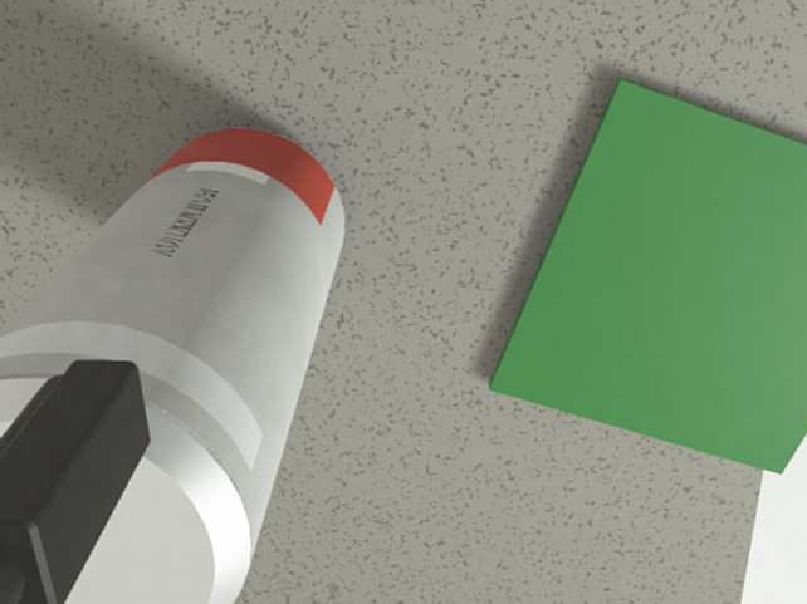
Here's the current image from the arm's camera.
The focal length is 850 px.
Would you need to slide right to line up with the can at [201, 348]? no
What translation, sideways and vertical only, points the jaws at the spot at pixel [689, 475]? right: 0.067 m / down: 0.126 m
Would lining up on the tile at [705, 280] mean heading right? yes
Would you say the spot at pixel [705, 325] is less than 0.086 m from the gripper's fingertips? no
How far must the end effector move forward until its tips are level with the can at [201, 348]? around 0.031 m
